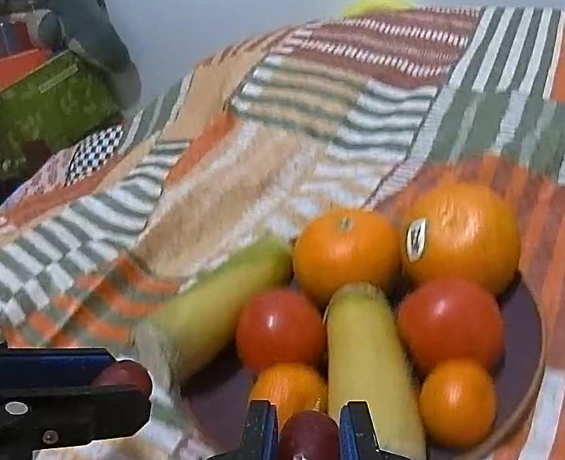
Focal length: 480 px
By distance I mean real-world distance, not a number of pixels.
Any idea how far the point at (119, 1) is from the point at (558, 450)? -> About 1.681 m.
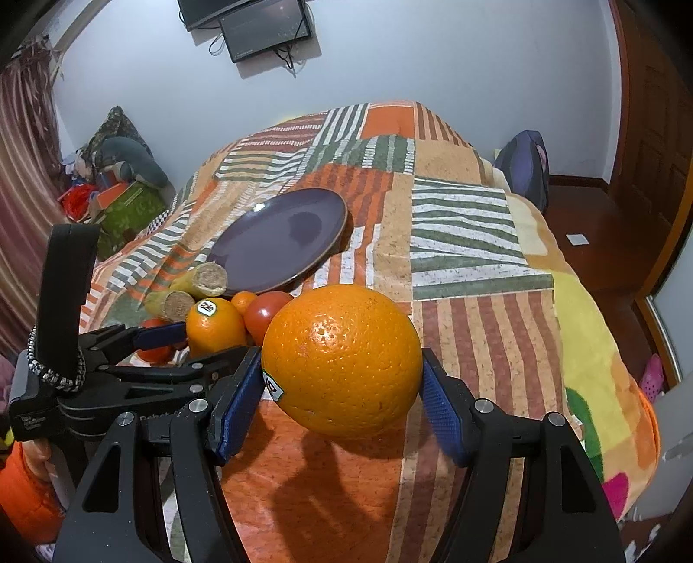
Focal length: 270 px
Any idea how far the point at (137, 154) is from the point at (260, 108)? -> About 0.810 m.
